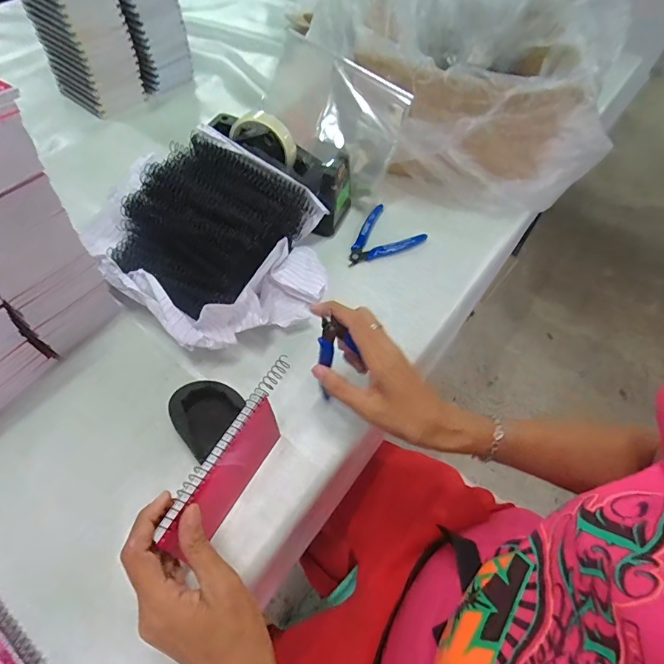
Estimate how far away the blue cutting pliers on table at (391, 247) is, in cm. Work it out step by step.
Endpoints: (383, 206), (349, 259)
Physical size ≈ 8.7 cm
Size in the image = √((383 - 349)² + (259 - 206)²) = 63 px
Focal length ≈ 430 px
Distance = focal length × physical size / size in the image = 430 × 8.7 / 63 = 59.4 cm
